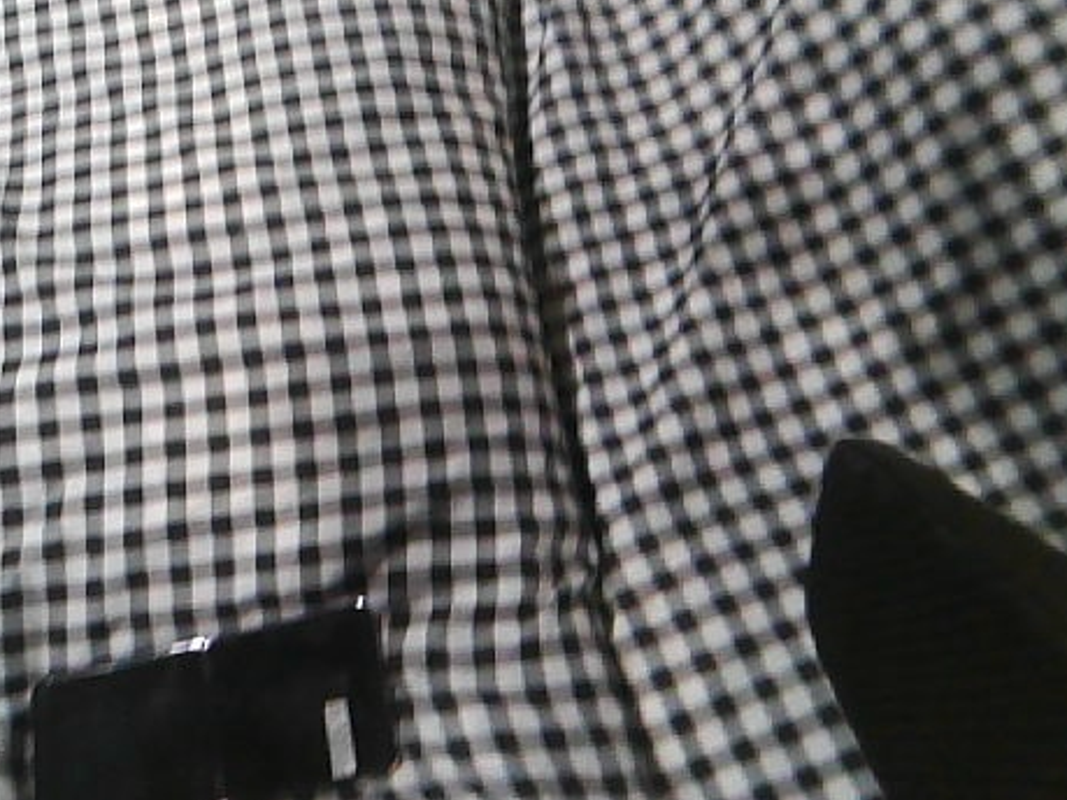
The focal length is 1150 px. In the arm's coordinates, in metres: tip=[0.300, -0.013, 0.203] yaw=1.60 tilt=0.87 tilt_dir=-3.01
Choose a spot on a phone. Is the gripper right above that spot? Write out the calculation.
Phone: at (208, 738)
Where the gripper would land: (494, 784)
Offset right in the picture ≈ -0.121 m
Offset up in the picture ≈ 0.016 m
Picture right, in the arm's axes = (cos(yaw), sin(yaw)) = (cos(1.60), sin(1.60)) = (-0.029, 1.000)
Picture up, in the arm's axes = (-sin(yaw), cos(yaw)) = (-1.000, -0.029)
Move = offset right × picture right + offset up × picture up = -0.121 × (-0.029, 1.000) + 0.016 × (-1.000, -0.029) = (-0.012, -0.121) m
New position = tip + move = (0.300, -0.013) + (-0.012, -0.121) = (0.288, -0.134) m
Distance to move = √((-0.012)² + (-0.121)²) = 0.122 m
Lined up (within 0.02 m)? 0.122 ≥ 0.02, so no
